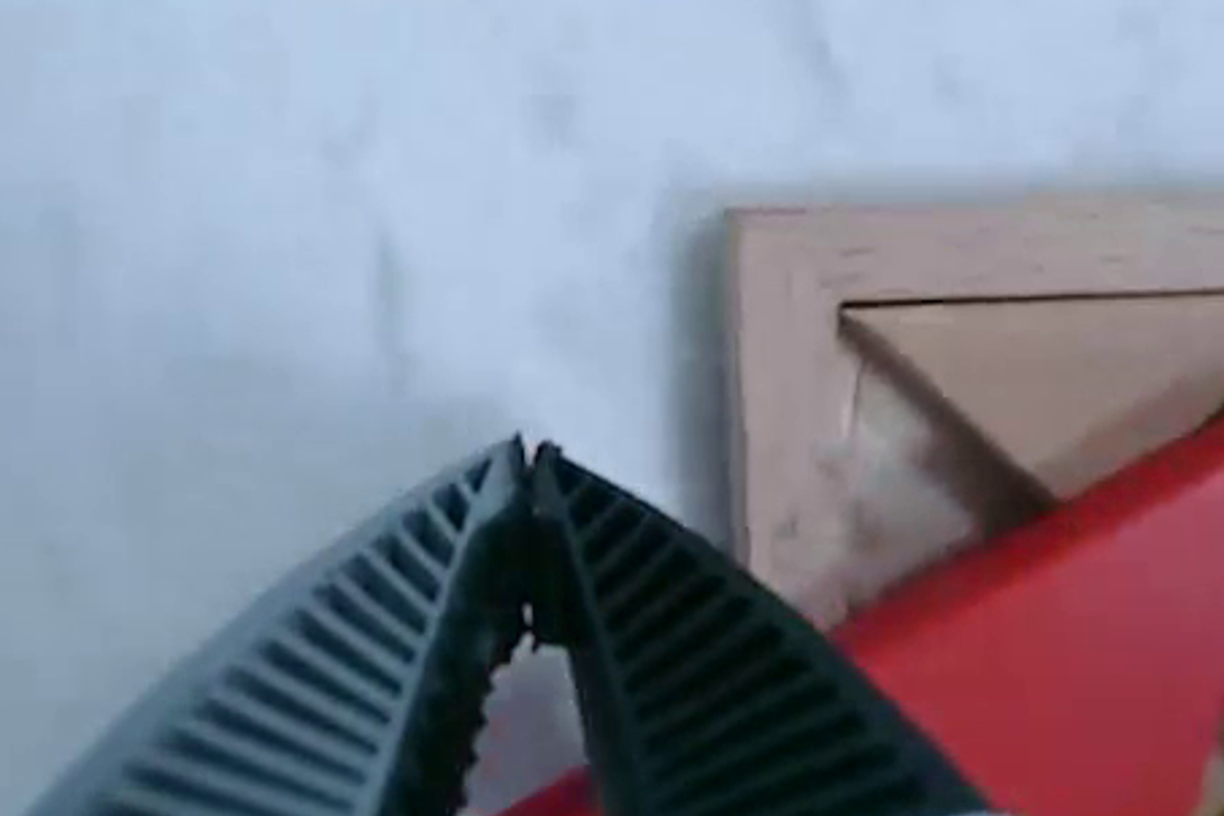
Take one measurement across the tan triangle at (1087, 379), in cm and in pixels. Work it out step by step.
Actual size ≈ 1.8 cm
Edge pixels: (1084, 300), (1091, 481)
Size in pixels = √((1091 − 1084)² + (481 − 300)²) = 181 px
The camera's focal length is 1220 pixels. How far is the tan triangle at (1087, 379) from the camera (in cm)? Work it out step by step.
Distance = focal length × actual size / size in pixels = 1220 × 1.8 / 181 = 12.1 cm
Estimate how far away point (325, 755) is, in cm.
8.6
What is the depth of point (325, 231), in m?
0.123
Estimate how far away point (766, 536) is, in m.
0.118
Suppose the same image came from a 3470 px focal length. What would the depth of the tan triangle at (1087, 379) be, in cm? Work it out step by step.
Distance = focal length × actual size / size in pixels = 3470 × 1.8 / 181 = 34.5 cm
